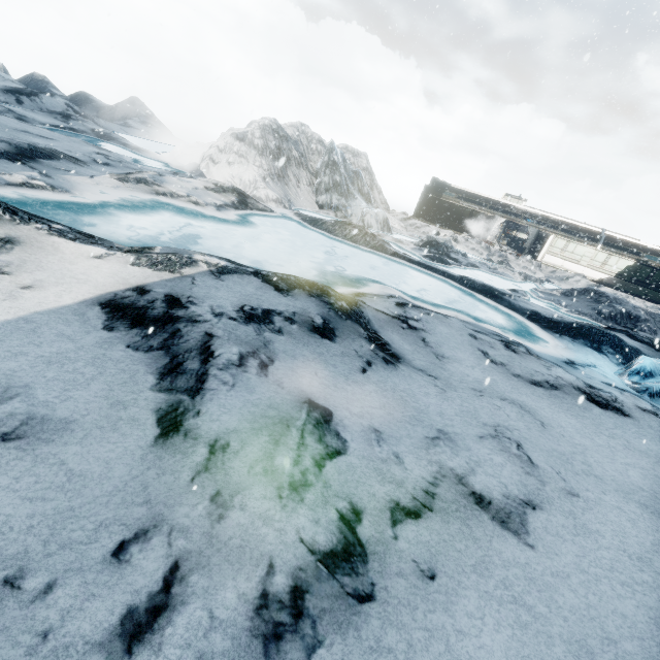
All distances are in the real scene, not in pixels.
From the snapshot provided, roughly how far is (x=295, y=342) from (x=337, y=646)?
3.65 metres

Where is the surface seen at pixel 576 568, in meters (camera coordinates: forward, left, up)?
(3.41, -2.55, -2.47)

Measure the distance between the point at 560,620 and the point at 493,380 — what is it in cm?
463

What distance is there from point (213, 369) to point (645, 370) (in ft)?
40.0

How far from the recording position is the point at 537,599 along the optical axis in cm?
301

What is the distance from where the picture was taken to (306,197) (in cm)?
2631

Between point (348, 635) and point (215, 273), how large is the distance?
545 centimetres

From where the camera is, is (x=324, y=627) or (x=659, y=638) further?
(x=659, y=638)

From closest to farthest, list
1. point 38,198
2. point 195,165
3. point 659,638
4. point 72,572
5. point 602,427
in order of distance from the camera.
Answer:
point 72,572 → point 659,638 → point 602,427 → point 38,198 → point 195,165

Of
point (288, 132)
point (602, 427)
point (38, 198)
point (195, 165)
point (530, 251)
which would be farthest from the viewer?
point (530, 251)

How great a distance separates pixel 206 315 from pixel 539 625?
506 centimetres

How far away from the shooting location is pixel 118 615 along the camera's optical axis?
2.01 m

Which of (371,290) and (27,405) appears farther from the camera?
(371,290)

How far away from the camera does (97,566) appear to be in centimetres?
221

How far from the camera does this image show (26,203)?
361 inches

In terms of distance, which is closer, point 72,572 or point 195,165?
point 72,572

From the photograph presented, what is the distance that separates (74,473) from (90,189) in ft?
41.7

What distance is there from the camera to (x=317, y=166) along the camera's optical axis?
95.7 ft

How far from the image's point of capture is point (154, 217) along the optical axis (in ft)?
39.0

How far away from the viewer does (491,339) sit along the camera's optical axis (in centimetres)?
891

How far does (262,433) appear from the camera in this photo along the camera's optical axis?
136 inches

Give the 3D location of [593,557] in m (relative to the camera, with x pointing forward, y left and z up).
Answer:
(3.59, -2.87, -2.47)

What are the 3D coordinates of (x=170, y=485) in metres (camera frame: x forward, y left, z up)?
(2.80, 1.35, -1.32)
